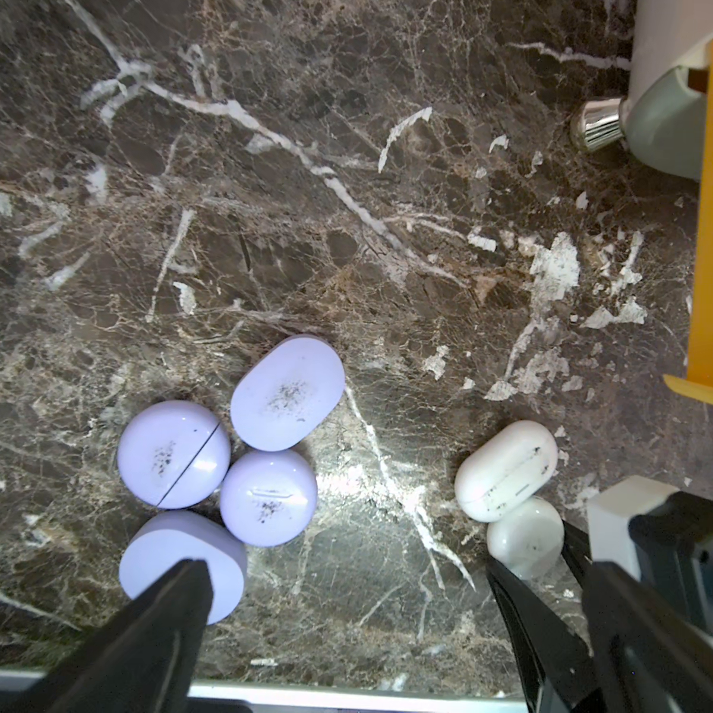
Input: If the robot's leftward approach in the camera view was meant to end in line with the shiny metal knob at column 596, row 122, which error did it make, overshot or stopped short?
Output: Overshot.
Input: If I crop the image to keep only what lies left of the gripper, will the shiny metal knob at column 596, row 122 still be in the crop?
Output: No.
